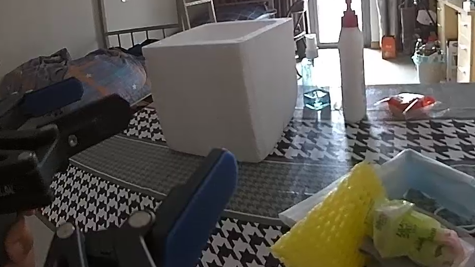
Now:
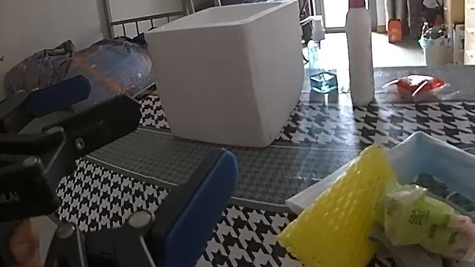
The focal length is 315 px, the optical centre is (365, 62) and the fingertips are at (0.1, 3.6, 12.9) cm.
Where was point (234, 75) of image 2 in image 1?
[229, 92]
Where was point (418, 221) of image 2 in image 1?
[406, 234]
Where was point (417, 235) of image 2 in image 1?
[405, 248]
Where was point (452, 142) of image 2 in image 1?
[441, 159]
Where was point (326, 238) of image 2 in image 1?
[318, 250]
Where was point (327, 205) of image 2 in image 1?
[319, 218]
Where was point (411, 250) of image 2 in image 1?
[399, 262]
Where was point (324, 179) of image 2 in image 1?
[317, 194]
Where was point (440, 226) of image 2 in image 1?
[427, 240]
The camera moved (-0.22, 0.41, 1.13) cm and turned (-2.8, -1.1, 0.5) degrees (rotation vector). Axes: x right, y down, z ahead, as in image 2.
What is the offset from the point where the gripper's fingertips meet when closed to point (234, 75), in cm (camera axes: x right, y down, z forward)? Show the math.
Same point in image 1: (229, 92)
Lens distortion: too large to triangulate
Estimated depth ≈ 34.5 cm
Right of the camera ≈ -15.3 cm
Down from the camera ≈ 1.6 cm
From the fingertips = (right, down, depth) − fingertips = (-15.3, 1.6, 34.5) − (0.1, 3.6, 12.9) = (-15.4, -2.0, 21.6) cm
Between the fingers? no
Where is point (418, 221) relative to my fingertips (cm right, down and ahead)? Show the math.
Same point in image 1: (406, 234)
Lens distortion: too large to triangulate
Estimated depth ≈ 18.4 cm
Right of the camera ≈ 3.5 cm
Down from the camera ≈ 10.4 cm
From the fingertips = (right, down, depth) − fingertips = (3.5, 10.4, 18.4) − (0.1, 3.6, 12.9) = (3.4, 6.8, 5.5) cm
Between the fingers? no
